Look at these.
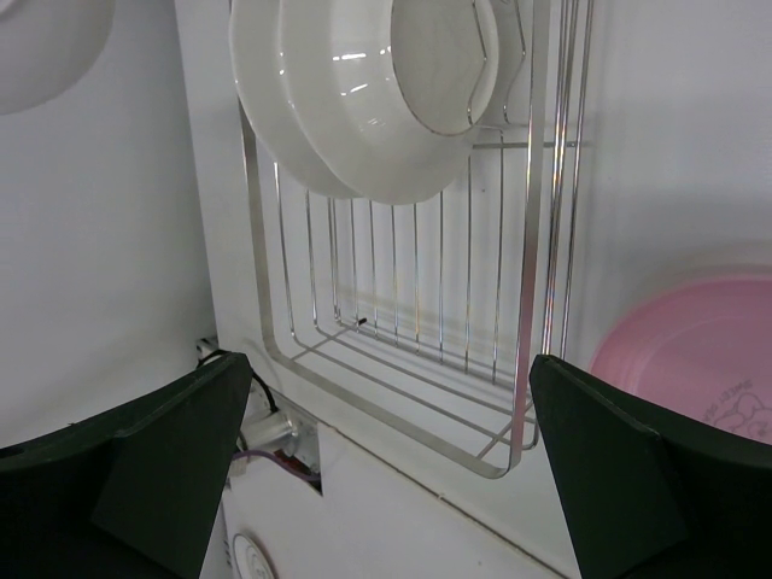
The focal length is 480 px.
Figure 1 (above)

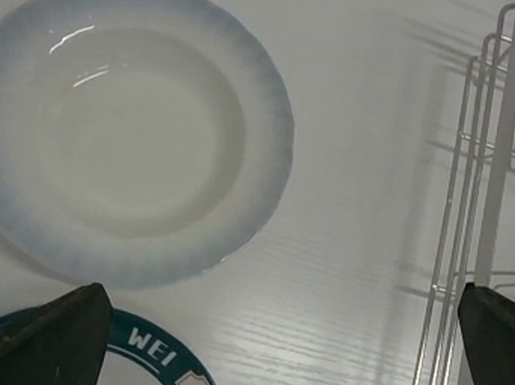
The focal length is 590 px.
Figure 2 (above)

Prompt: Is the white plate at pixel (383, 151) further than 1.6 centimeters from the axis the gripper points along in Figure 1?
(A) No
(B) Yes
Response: B

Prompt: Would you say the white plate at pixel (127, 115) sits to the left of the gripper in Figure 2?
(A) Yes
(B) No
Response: A

